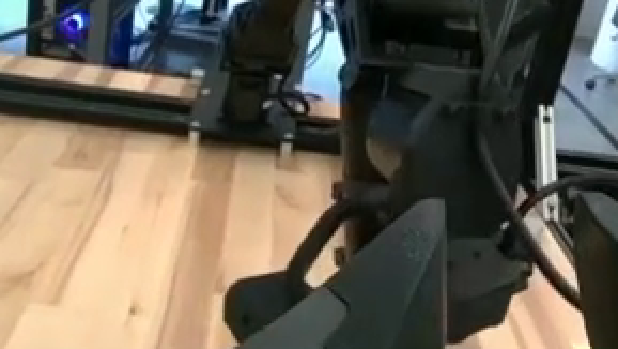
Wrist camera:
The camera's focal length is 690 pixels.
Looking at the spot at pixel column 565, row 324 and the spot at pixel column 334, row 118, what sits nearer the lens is the spot at pixel column 565, row 324.
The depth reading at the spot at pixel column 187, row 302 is 59.0 cm.
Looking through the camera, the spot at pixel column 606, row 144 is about 321.3 cm away.
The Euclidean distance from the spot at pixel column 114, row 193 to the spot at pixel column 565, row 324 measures 44.7 cm.
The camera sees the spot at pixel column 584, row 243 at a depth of 9.5 cm.
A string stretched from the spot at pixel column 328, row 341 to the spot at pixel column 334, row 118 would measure 85.1 cm.
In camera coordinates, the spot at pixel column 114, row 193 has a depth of 71.8 cm.
